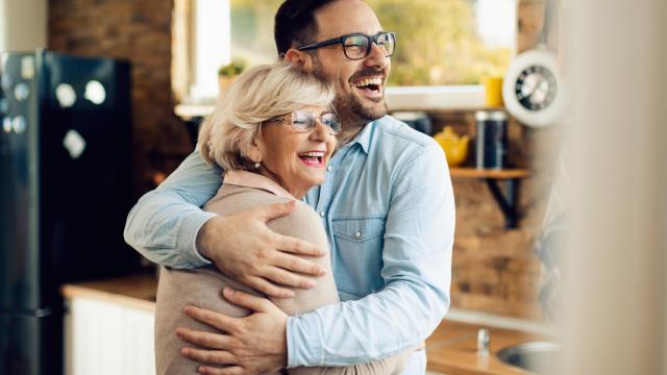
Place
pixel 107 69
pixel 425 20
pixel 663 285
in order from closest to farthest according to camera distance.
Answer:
pixel 663 285, pixel 425 20, pixel 107 69

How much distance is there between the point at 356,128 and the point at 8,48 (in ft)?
11.0

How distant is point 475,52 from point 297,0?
5.38 ft

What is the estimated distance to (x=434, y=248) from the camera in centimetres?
145

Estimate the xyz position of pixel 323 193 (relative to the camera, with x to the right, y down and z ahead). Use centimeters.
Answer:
(-2, 1, 161)

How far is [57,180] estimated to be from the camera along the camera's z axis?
12.2ft

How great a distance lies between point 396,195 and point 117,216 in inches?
110

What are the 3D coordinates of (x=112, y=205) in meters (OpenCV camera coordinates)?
(-1.10, 0.09, 3.98)

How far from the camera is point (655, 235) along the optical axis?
1.38 ft

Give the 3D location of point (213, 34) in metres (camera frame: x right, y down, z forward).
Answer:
(-0.63, -0.79, 4.18)

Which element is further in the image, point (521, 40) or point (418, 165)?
point (521, 40)

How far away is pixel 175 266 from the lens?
1389 millimetres

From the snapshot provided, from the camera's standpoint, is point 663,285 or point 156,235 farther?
point 156,235

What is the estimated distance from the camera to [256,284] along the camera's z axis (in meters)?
1.31

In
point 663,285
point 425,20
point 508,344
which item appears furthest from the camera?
point 425,20

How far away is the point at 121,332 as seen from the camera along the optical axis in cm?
344

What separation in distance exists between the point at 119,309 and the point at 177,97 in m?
1.23

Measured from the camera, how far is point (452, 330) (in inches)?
117

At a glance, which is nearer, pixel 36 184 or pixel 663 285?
pixel 663 285

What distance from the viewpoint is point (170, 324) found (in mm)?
1362

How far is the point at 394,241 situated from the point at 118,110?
2.90 m

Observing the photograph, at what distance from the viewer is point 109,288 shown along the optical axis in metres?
3.63

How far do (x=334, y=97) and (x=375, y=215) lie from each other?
0.77ft
